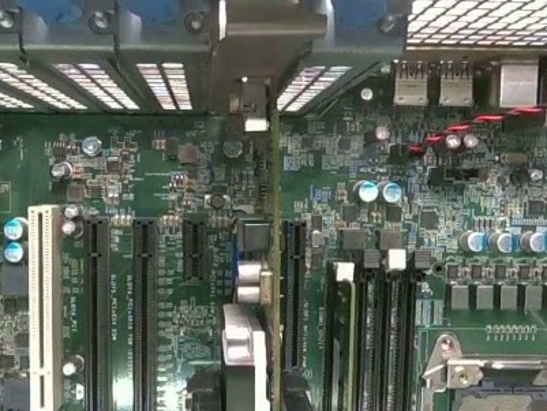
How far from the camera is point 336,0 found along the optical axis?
0.107 meters

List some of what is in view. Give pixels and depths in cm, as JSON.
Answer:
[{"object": "motherboard", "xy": [137, 180], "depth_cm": 22.1}]

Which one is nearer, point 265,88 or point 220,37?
point 220,37

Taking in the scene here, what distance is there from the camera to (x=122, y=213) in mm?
221

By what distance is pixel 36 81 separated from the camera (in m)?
0.148

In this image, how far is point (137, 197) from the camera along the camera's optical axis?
0.222 m

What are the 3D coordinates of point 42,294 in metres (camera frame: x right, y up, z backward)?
(-0.093, -0.036, -0.208)

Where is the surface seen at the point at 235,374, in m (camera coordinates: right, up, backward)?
(-0.009, -0.041, -0.129)

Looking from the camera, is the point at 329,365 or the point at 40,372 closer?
the point at 40,372

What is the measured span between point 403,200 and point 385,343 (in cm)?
6.1

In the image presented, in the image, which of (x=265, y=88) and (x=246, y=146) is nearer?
(x=265, y=88)

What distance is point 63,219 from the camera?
0.216m

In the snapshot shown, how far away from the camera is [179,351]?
0.739ft

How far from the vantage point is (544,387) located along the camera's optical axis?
9.53 inches

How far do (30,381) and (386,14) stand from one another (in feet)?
0.615

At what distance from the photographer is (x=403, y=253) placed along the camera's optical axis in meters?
0.215

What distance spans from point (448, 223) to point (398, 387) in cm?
7.3

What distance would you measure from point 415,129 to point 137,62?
0.141 m
